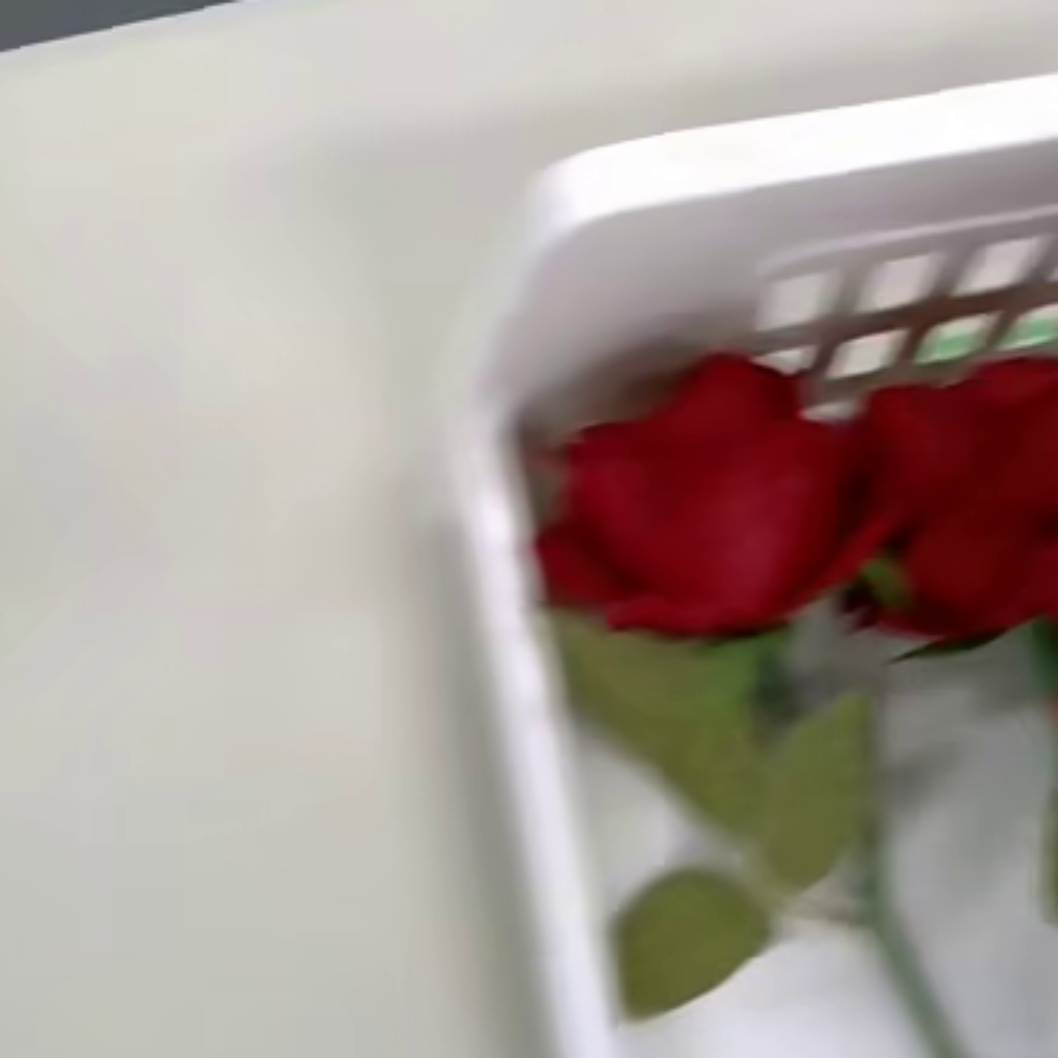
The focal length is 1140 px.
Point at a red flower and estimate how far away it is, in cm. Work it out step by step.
Position in the image: (720, 504)
Edge pixels: (554, 600), (852, 426)
Size in the image = sqrt((852 - 554)^2 + (600 - 426)^2) = 345 px
Real size: about 8.3 cm
Distance from the camera = focal length * real size / size in the image = 1140 * 8.3 / 345 = 27.4 cm
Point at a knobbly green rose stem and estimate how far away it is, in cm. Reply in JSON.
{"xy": [907, 976], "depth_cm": 29.8}
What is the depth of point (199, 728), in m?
0.319
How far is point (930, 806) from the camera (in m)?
0.306
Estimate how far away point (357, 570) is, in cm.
32.5
